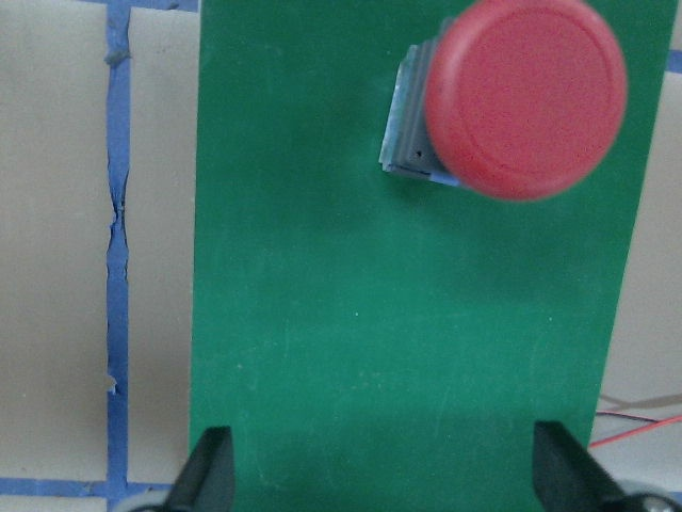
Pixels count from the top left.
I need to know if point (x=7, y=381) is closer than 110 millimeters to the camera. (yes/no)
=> No
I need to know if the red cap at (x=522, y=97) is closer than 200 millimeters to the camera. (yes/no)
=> Yes
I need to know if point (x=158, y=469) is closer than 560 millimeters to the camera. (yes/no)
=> Yes
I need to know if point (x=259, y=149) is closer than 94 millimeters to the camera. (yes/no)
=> No
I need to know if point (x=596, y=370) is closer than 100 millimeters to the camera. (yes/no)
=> No
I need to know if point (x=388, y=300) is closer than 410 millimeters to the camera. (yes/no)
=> Yes
